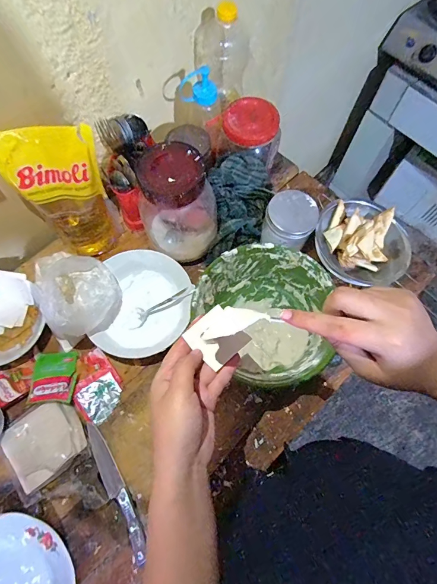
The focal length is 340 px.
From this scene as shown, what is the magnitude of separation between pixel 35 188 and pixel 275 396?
0.506 metres

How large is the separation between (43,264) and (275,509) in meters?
0.546

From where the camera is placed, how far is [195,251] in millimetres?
669

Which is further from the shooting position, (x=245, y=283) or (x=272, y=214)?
(x=245, y=283)

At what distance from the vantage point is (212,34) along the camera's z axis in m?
0.632

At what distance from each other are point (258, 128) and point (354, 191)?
115.7cm

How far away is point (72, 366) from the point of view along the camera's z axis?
1.935ft

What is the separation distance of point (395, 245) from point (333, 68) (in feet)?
3.625

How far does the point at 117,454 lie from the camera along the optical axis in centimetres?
52.9

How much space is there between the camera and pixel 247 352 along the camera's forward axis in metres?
0.599

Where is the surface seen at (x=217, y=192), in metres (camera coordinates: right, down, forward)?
(-0.003, -0.189, 0.650)

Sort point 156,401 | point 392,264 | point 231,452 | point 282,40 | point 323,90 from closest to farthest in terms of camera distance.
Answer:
point 156,401
point 231,452
point 392,264
point 282,40
point 323,90

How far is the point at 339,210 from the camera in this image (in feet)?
2.040

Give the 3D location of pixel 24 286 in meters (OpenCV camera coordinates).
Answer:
(-0.342, -0.010, 0.602)

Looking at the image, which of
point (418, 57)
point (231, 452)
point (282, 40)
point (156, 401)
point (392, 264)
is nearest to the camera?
point (156, 401)

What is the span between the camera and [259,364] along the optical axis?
59.2cm

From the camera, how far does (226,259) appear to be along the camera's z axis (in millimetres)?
591

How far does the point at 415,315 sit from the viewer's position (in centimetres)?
26.4

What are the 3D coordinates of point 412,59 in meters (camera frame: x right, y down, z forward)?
(0.618, -0.742, 1.089)

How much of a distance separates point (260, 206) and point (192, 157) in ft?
0.659

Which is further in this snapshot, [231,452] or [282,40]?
[282,40]

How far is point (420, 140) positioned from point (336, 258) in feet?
2.908

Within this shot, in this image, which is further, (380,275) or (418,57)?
(418,57)
